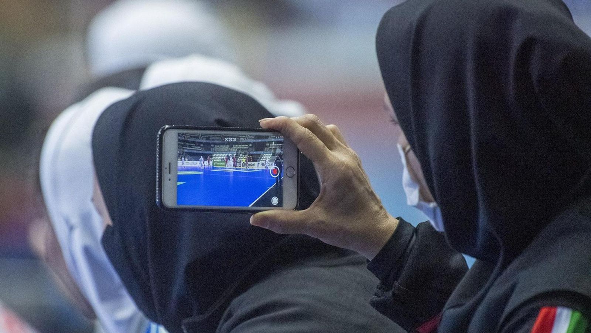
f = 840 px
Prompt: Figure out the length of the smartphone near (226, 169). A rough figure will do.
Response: About 14 cm

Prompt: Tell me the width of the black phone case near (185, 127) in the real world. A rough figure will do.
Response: About 8 cm

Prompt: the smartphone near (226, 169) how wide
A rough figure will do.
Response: About 8 cm

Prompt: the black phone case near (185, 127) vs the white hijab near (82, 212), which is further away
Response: The white hijab

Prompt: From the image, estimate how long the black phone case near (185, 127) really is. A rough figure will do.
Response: About 14 cm

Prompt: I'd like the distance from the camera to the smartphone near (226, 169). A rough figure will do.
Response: About 85 cm

